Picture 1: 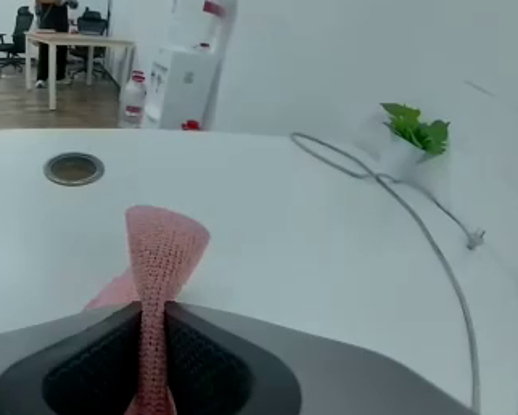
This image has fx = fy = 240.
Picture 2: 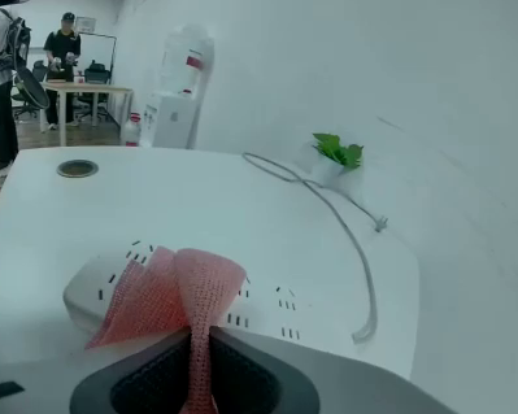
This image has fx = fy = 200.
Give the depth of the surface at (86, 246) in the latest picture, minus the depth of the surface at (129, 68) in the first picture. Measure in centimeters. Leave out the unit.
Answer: -201.8
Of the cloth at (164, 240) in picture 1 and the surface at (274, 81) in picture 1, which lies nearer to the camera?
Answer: cloth at (164, 240) in picture 1
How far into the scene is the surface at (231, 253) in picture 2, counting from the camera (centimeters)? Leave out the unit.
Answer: 22.8
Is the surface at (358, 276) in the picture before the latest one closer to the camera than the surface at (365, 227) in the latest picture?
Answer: Yes.
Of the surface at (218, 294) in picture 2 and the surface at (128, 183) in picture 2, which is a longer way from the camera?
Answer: surface at (128, 183) in picture 2
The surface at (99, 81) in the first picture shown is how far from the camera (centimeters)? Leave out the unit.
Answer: 279.0
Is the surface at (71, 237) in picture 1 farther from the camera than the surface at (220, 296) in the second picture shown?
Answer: Yes.
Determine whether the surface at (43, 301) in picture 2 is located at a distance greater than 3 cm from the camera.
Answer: Yes.
